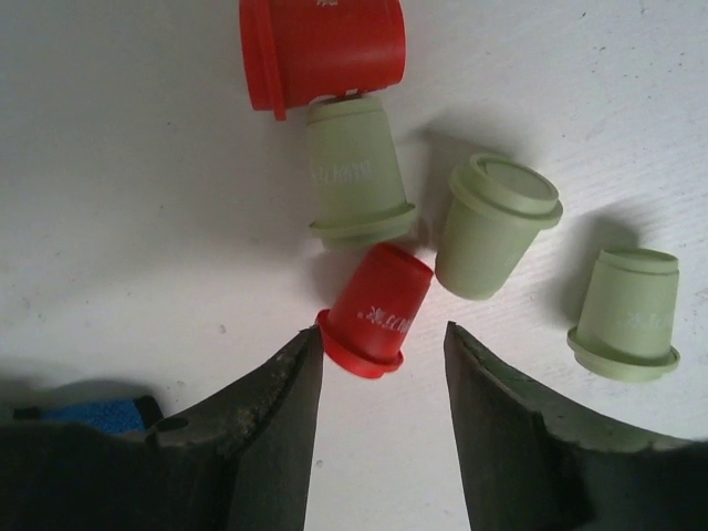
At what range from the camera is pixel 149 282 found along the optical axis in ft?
0.594

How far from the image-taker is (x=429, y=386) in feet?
0.658

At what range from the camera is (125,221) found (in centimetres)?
16.9

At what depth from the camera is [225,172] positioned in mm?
158

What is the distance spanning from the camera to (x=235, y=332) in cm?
19.1

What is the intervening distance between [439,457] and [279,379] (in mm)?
157

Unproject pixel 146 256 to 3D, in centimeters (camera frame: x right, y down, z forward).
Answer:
(-8.5, -0.5, 17.5)

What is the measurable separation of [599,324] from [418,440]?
0.106 m

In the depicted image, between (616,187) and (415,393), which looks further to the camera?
(415,393)

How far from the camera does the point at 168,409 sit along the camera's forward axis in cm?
21.4

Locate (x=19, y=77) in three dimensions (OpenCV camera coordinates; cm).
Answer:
(-11.4, -6.5, 14.6)

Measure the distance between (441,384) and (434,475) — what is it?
63 mm

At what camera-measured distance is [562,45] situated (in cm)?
13.6

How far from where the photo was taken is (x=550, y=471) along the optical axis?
6.3 centimetres

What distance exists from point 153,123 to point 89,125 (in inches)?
0.93

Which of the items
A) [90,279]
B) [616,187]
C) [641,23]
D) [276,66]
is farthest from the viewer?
[90,279]

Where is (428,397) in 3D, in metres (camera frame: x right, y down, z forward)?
(0.035, 0.061, 0.204)

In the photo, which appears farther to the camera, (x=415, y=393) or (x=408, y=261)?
(x=415, y=393)

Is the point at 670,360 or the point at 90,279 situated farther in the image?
the point at 90,279

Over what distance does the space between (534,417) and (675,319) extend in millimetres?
149

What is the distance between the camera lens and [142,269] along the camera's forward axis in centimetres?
17.8

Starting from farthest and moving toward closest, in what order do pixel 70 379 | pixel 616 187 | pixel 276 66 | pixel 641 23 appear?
pixel 70 379, pixel 616 187, pixel 641 23, pixel 276 66

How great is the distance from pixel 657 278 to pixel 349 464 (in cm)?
16.6
